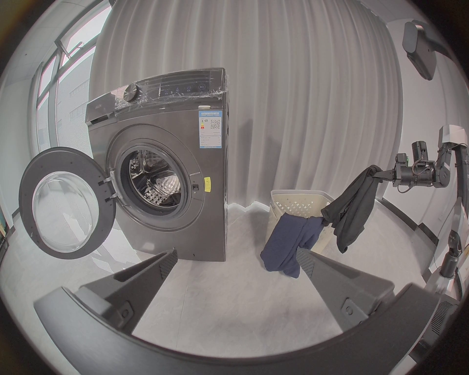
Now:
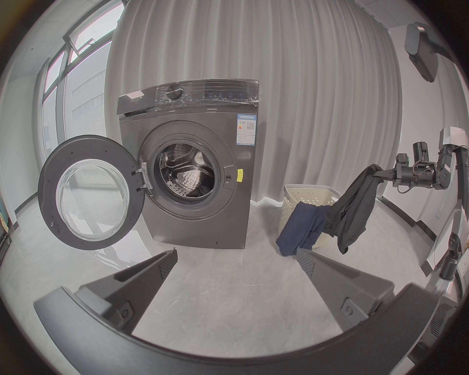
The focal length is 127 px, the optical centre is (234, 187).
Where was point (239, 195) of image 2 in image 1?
[210, 206]
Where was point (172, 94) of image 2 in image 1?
[128, 96]
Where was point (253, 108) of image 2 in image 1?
[217, 102]
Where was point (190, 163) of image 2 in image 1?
[168, 167]
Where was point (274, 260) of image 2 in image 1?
[257, 275]
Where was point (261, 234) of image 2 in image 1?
[246, 244]
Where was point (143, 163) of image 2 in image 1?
[111, 172]
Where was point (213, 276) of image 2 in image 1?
[189, 291]
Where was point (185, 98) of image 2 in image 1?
[141, 98]
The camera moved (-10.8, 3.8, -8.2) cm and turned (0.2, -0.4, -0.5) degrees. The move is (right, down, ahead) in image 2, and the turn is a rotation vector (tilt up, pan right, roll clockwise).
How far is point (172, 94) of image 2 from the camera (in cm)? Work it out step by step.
In image 1: (128, 96)
Lens distortion: too large to triangulate
Depth ≈ 35.3 cm
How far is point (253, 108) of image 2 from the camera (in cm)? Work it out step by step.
In image 1: (217, 102)
Lens distortion: too large to triangulate
Depth ≈ 39.4 cm
